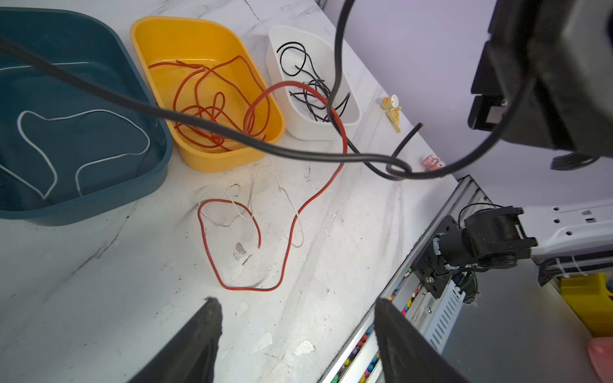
With sorted(objs, key=lambda o: o.x), would the teal plastic tub at (69, 37) appear after or before a detection at the image's centre column?

before

In a 1x2 grid whose cells are indexed by increasing x, which cell contains the teal plastic tub at (69, 37), column 0 or column 1?

column 0

